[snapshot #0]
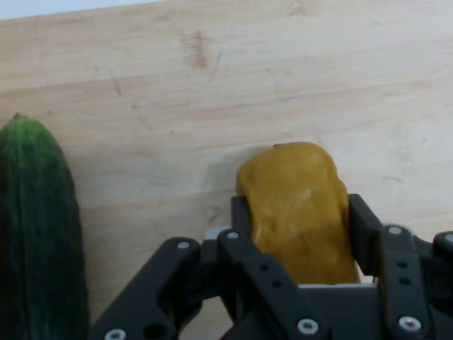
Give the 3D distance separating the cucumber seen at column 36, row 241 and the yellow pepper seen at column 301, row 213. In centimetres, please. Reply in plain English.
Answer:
The cucumber seen at column 36, row 241 and the yellow pepper seen at column 301, row 213 are 11.0 cm apart.
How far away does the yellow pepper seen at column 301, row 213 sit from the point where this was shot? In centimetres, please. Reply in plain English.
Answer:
In camera coordinates, the yellow pepper seen at column 301, row 213 has a depth of 17.2 cm.
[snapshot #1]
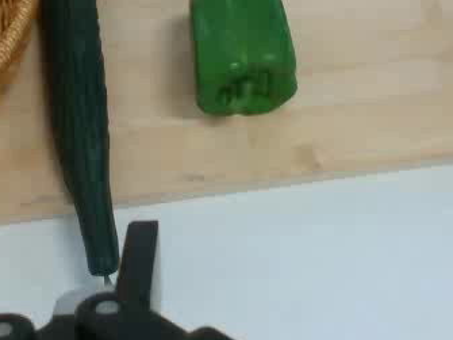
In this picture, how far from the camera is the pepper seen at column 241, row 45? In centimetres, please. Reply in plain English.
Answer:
From the look of it, the pepper seen at column 241, row 45 is 46.9 cm from the camera.
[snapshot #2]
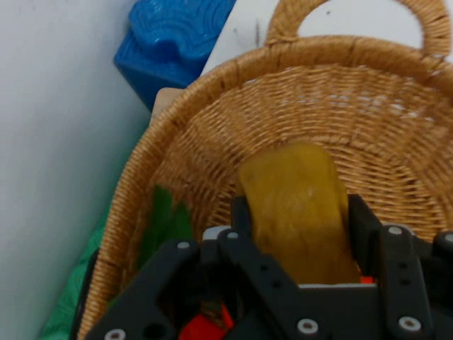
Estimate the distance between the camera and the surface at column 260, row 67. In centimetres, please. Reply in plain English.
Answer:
Seen from the camera, the surface at column 260, row 67 lies at a depth of 30.0 cm.
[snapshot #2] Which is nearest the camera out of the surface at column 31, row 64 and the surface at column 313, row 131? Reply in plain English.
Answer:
Weighing the surface at column 31, row 64 against the surface at column 313, row 131 for camera distance, the nearer is the surface at column 313, row 131.
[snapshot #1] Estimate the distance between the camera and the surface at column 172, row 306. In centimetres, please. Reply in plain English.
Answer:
Looking through the camera, the surface at column 172, row 306 is about 46.4 cm away.
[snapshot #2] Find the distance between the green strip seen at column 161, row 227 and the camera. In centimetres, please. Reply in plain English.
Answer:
The green strip seen at column 161, row 227 appears at a camera distance of 28.0 cm.
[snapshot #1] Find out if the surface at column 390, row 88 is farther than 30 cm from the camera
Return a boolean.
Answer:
True
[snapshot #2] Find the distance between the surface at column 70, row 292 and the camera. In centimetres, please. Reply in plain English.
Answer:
The depth at the surface at column 70, row 292 is 59.5 cm.
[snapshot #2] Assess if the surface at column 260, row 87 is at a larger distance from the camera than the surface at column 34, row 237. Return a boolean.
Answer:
False
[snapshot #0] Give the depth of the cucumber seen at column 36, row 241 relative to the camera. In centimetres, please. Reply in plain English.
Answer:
The cucumber seen at column 36, row 241 is at a depth of 17.8 cm.
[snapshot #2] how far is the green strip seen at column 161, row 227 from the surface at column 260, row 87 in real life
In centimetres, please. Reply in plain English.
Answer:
From the surface at column 260, row 87 to the green strip seen at column 161, row 227 it is 12.1 cm.
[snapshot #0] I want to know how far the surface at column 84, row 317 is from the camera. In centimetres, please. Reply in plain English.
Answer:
The distance from the camera to the surface at column 84, row 317 is 18.9 cm.
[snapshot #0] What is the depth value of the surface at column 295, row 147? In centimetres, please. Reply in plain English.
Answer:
From the look of it, the surface at column 295, row 147 is 18.8 cm from the camera.
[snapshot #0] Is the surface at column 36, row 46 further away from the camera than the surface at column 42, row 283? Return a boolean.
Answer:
True
